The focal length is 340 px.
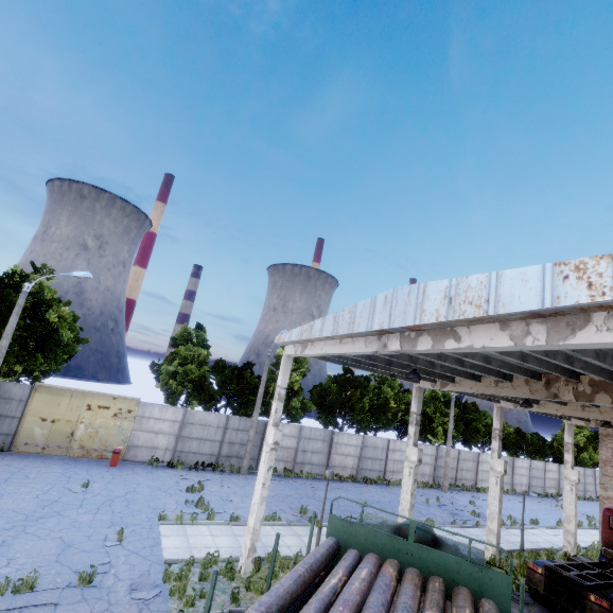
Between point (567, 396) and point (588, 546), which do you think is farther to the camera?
point (588, 546)

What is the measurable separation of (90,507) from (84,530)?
223 cm

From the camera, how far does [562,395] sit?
1051 centimetres

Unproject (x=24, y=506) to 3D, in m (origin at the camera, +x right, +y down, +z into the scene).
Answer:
(-11.05, 7.89, 13.40)

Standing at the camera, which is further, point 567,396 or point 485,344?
point 567,396

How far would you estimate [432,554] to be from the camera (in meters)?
6.02

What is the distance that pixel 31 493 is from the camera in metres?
14.6

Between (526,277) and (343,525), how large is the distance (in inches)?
227

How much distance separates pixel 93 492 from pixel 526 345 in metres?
19.0

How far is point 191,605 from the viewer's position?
9.34 meters

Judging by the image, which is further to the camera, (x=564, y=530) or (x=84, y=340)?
(x=84, y=340)

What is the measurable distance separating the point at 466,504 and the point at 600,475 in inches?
431

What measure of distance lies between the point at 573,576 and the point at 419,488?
62.4ft

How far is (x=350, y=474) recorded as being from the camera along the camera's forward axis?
92.9 feet

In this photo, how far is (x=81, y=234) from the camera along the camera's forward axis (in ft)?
266

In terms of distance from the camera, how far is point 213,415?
79.6 ft

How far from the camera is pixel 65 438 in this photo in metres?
20.6

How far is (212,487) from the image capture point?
1983cm

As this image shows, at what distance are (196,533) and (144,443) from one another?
10.6 metres

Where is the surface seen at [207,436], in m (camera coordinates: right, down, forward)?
(-6.99, 9.25, 23.93)

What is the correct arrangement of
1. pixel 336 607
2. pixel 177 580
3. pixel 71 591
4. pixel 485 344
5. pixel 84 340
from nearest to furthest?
1. pixel 336 607
2. pixel 485 344
3. pixel 71 591
4. pixel 177 580
5. pixel 84 340

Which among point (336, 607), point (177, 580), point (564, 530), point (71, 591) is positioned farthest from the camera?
point (564, 530)

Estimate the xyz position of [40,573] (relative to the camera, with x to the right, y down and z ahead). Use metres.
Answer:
(-7.56, 7.63, 9.66)
